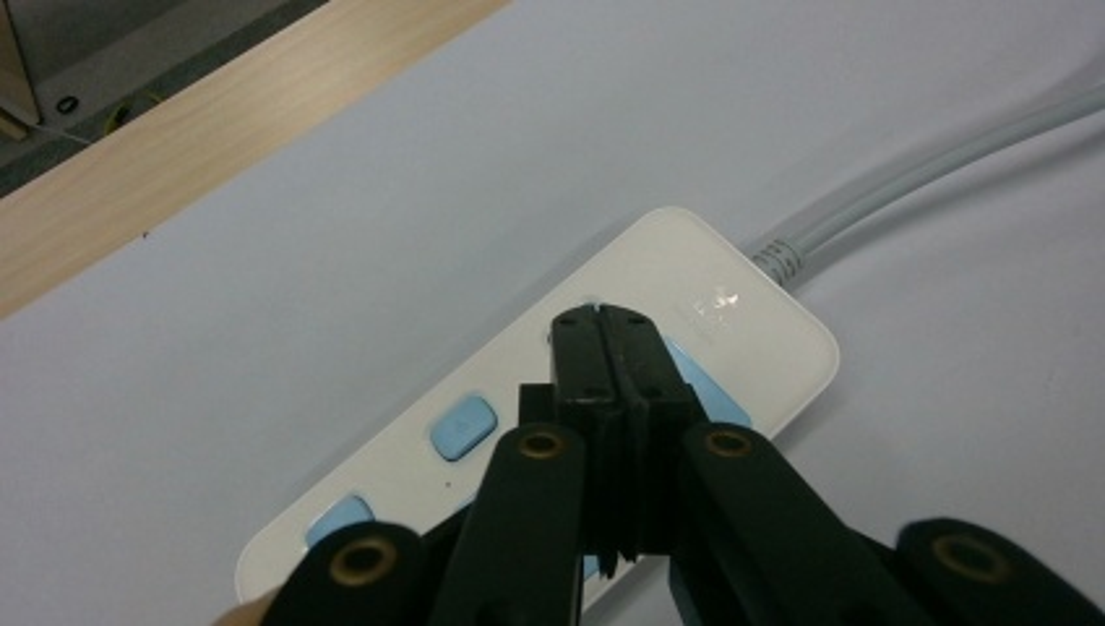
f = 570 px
**Question:** To get the blue button at <465, 423> sliding toward the white power strip, which side of it do I hit, right or left, camera view? Return JSON.
**Answer:** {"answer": "left"}

**Question:** Suppose the blue button at <465, 423> is moved to where the white power strip now sits. Which way does it go in the image, left or right? Return JSON.
**Answer:** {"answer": "right"}

